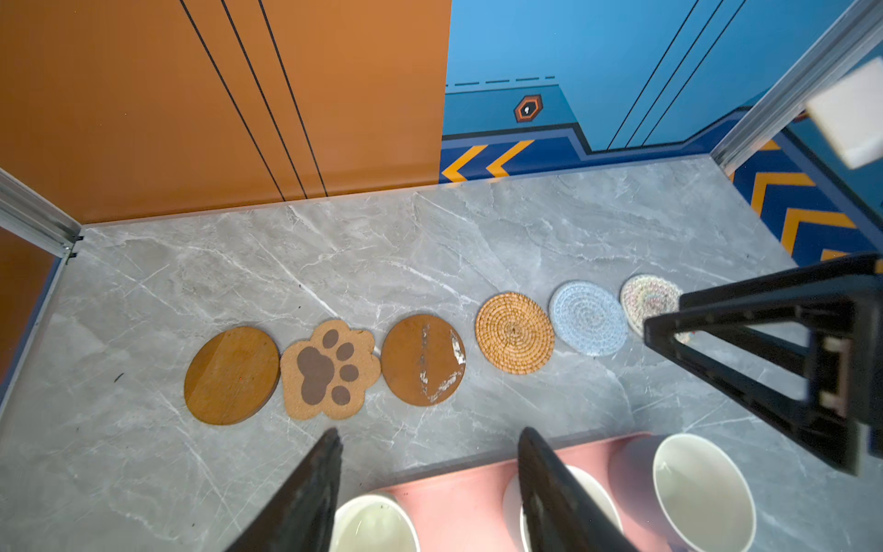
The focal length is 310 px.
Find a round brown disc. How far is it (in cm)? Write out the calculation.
Location: (231, 378)
Opposite edges: (202, 347), (262, 406)
Size in the image = sqrt((262 - 202)**2 + (406 - 347)**2) = 84 px
Actual size ~ 10.9 cm
Depth = focal length * actual size / size in the image = 310 * 10.9 / 84 = 40.2 cm
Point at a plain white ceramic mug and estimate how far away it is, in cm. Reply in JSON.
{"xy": [679, 485], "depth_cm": 33.2}
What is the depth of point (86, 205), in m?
0.48
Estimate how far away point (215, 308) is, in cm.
42.9
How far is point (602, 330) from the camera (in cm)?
42.8
